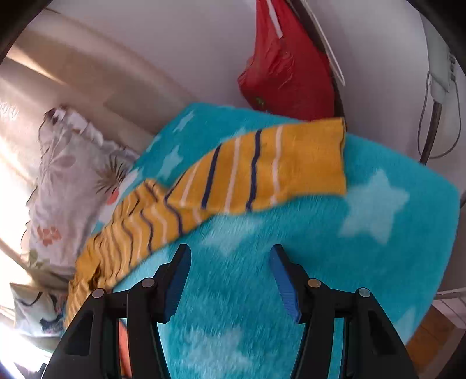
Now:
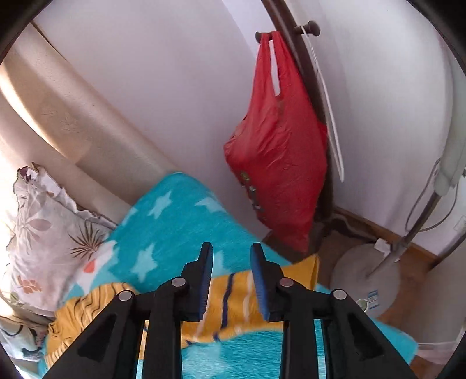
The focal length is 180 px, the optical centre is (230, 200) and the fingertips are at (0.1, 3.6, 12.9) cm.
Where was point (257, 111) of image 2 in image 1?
[262, 43]
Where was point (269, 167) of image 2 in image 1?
[280, 88]
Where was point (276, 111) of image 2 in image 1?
[278, 42]
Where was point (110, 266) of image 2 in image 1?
[134, 184]
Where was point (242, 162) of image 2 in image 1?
[255, 86]
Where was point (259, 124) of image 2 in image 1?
[265, 52]
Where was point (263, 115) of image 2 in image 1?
[268, 46]
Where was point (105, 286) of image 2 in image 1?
[128, 197]
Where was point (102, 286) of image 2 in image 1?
[125, 199]
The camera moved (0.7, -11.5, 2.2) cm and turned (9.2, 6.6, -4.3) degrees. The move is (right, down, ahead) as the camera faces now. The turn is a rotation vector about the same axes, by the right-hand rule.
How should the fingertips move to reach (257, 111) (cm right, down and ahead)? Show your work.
In image 1: (262, 43)
Lens distortion: too large to triangulate
Depth ~ 29.5 cm
Right of the camera ~ 4.8 cm
Down from the camera ~ -16.1 cm
Offset = (right, down, depth) - fingertips = (4.8, -16.1, 29.5) - (0.1, 3.6, 12.9) = (4.7, -19.7, 16.6) cm
Between the fingers? no
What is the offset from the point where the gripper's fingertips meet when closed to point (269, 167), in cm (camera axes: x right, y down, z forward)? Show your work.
In image 1: (280, 88)
Lens distortion: too large to triangulate
Depth ~ 35.6 cm
Right of the camera ~ 7.9 cm
Down from the camera ~ -6.8 cm
Offset = (right, down, depth) - fingertips = (7.9, -6.8, 35.6) - (0.1, 3.6, 12.9) = (7.8, -10.4, 22.7) cm
Between the fingers? no
